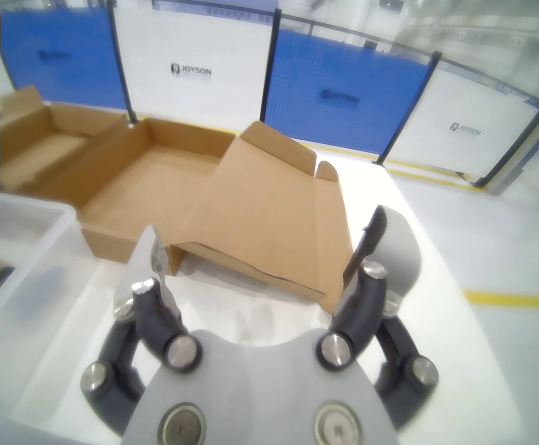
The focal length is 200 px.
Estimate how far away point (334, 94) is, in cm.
205.2
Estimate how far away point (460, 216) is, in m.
2.101
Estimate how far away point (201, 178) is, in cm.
43.3
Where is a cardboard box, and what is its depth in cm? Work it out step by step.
Location: (246, 203)
Opposite edges: (73, 164), (348, 229)
Size in pixels = √((348 - 73)² + (229 - 164)²) = 283 px
True size ≈ 48.7 cm
Depth = focal length × true size / size in pixels = 200 × 48.7 / 283 = 34.4 cm
